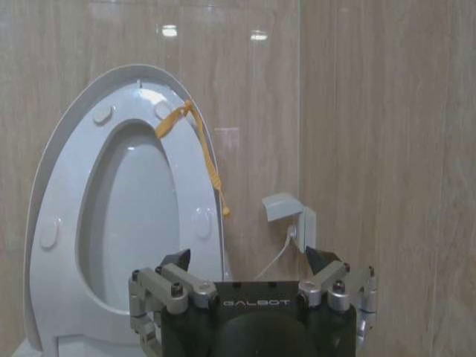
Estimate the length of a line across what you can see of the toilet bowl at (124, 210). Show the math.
Real size: about 39.0 cm
Edges: (29, 210), (220, 210)
Size in the image = 220 - 29 = 191 px
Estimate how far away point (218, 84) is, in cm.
82.4
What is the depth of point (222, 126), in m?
0.832
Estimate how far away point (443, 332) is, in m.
0.322
